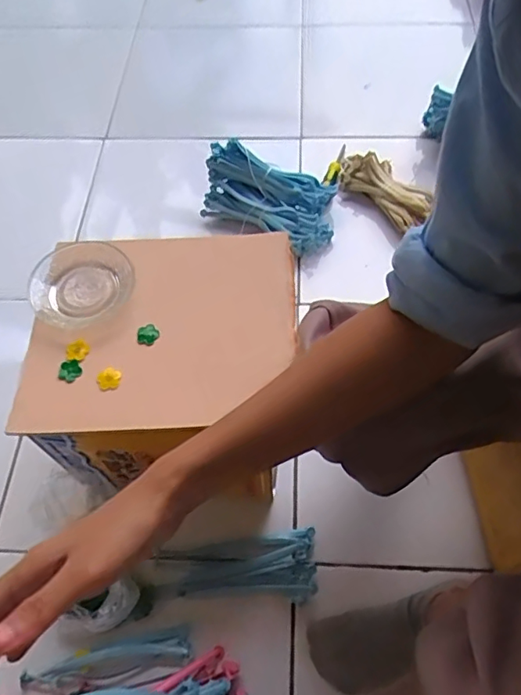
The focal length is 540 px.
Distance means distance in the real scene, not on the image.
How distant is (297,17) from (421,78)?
32.90 inches

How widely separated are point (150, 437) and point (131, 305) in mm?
141

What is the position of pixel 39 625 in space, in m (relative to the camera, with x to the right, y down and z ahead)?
(-0.107, 0.135, 0.264)

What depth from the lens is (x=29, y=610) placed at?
0.267 metres

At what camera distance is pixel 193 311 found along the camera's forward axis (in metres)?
0.573

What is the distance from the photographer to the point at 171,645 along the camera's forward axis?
64.2cm

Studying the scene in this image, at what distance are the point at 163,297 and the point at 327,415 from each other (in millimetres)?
288

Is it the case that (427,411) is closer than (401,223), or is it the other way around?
(427,411)

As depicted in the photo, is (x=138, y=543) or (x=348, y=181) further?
(x=348, y=181)

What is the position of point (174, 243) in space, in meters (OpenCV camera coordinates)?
(-0.095, -0.115, 0.605)

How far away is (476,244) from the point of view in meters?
0.295

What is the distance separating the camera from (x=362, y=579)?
670mm

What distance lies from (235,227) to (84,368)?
17.73 inches

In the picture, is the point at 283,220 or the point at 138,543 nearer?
the point at 138,543

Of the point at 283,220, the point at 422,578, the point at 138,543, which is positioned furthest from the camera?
the point at 283,220

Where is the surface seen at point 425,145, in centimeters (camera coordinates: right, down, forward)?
(31.3, -38.3, 103.4)

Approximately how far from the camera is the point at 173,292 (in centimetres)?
58.0

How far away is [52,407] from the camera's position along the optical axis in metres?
0.529

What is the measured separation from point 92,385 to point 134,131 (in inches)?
44.88

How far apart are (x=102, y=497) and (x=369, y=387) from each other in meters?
0.449

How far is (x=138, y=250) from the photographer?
1.964 feet

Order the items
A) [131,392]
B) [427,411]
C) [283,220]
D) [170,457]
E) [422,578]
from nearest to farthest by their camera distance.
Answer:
1. [170,457]
2. [427,411]
3. [131,392]
4. [422,578]
5. [283,220]

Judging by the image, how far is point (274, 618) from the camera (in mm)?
664
